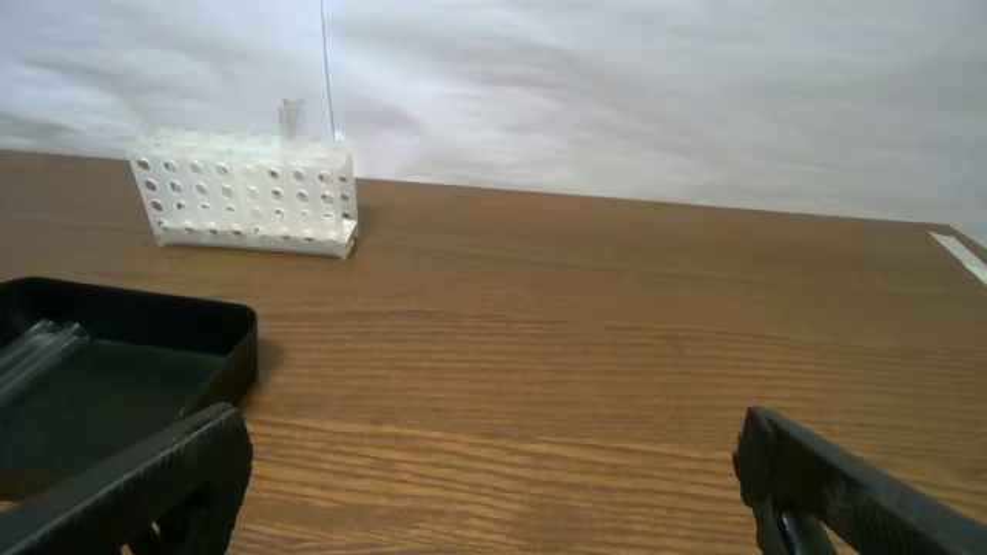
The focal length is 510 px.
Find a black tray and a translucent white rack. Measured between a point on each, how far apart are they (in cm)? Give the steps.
Black tray: pixel (165, 361), depth ≈ 34.1 cm
Translucent white rack: pixel (249, 191), depth ≈ 43.5 cm
Difference across the image ≈ 13.3 cm
Depth difference = 43.5 - 34.1 = 9.4 cm
Distance = √(difference across the image² + depth difference²) = √(13.3² + 9.4²) = 16.3 cm
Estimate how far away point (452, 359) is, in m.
0.36
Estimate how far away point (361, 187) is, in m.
0.61
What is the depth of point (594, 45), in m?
0.54
